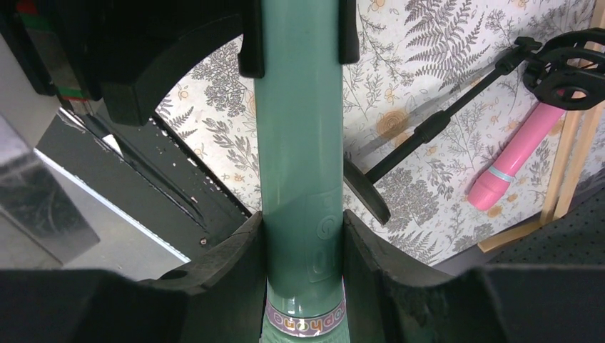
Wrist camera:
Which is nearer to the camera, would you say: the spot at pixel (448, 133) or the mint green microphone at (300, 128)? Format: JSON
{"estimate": "mint green microphone at (300, 128)"}
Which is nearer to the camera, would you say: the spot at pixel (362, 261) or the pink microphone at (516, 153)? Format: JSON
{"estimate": "spot at pixel (362, 261)"}
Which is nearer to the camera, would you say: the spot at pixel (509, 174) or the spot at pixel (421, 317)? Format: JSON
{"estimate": "spot at pixel (421, 317)"}
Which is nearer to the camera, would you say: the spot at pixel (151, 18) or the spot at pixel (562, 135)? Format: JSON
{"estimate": "spot at pixel (151, 18)"}
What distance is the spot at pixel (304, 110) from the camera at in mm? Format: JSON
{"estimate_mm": 104}
